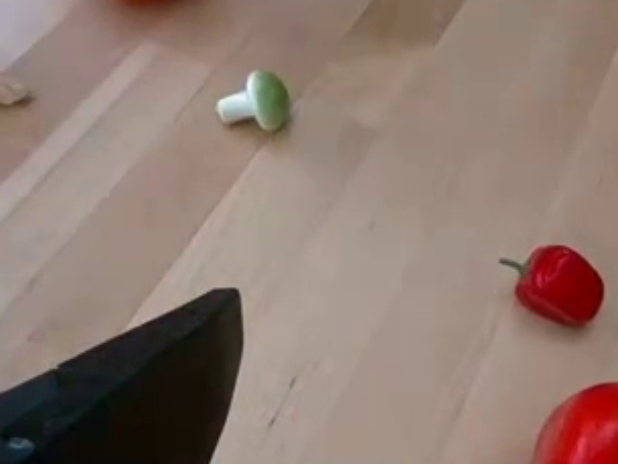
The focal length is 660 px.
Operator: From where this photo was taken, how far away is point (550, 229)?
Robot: Close to 30.0 cm.
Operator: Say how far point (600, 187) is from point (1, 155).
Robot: Roughly 29.1 cm in a straight line.
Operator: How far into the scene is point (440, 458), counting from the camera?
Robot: Its depth is about 25.5 cm.
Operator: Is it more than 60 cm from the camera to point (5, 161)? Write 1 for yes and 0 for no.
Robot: 0
